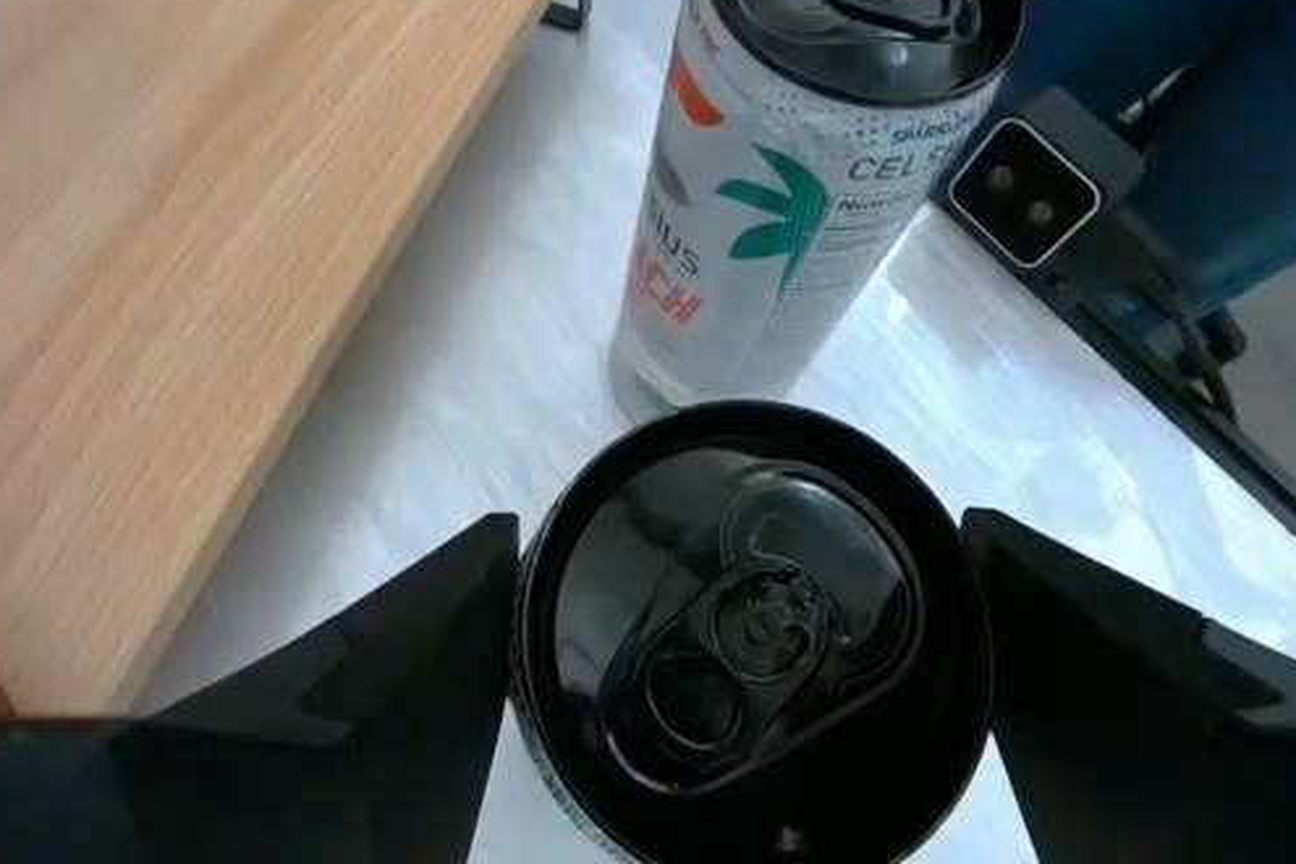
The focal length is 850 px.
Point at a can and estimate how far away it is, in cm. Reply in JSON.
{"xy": [750, 642], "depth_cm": 9.6}
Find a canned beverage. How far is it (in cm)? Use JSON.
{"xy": [849, 22], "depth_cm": 13.5}
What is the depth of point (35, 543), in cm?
19.1
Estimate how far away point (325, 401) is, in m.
0.261
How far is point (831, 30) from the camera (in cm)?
13.4
